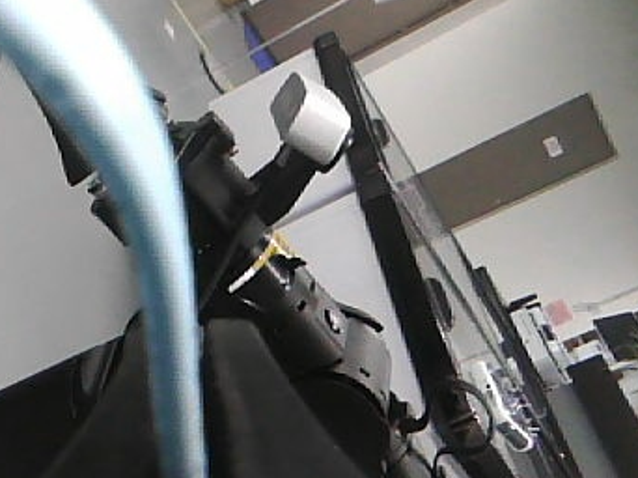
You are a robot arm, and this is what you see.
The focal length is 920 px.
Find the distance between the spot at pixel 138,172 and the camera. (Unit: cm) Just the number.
7.3
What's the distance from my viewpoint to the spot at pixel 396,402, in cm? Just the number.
47.7
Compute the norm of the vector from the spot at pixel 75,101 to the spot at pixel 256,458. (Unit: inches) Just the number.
1.5
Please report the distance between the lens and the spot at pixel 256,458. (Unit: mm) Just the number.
86
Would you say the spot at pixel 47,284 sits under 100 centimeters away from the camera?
no
